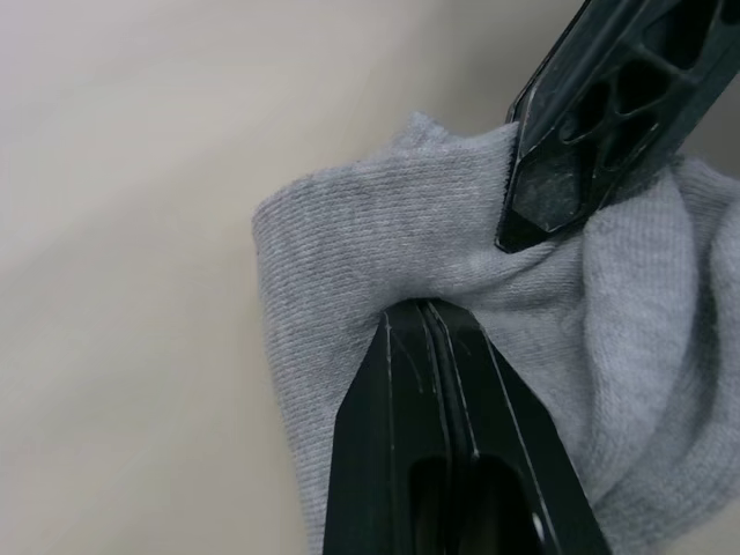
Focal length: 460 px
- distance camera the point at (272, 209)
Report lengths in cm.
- About 8.3cm.
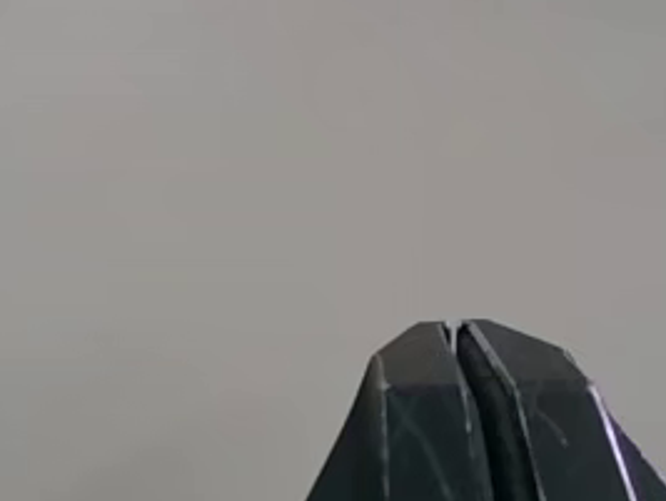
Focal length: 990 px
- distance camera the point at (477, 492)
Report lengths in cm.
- About 6.5cm.
